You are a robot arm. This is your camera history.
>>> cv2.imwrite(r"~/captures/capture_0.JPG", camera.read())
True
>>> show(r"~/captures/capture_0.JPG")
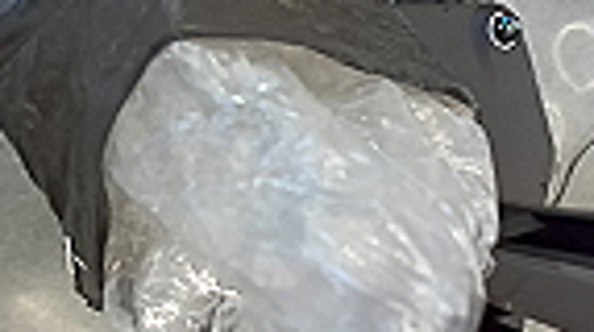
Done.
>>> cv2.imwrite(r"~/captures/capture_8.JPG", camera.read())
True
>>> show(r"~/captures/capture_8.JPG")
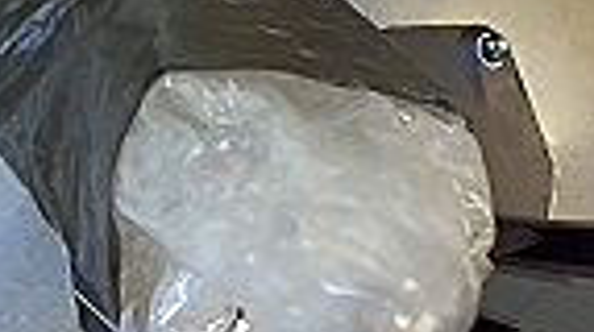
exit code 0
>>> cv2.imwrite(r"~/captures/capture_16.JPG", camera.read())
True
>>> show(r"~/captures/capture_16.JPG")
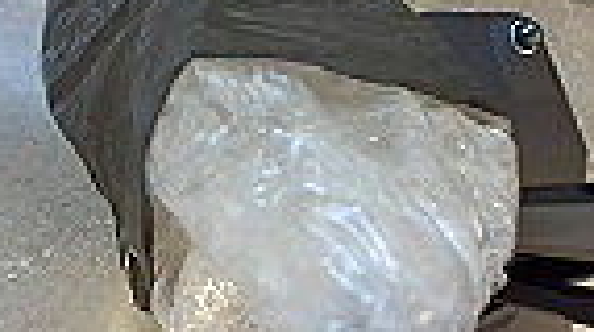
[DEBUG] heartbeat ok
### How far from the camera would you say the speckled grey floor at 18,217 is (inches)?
23.2 inches

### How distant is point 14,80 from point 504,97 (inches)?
30.3 inches

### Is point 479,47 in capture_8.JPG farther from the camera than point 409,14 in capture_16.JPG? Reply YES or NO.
YES

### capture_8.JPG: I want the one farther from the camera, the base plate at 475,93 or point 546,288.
the base plate at 475,93

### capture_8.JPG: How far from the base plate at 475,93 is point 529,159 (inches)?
5.2 inches

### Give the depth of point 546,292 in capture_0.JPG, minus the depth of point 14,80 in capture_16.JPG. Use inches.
-18.2 inches

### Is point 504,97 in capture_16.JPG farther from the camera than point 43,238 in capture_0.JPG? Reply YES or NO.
NO

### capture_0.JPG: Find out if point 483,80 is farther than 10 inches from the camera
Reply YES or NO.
YES

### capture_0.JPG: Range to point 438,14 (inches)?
20.9 inches

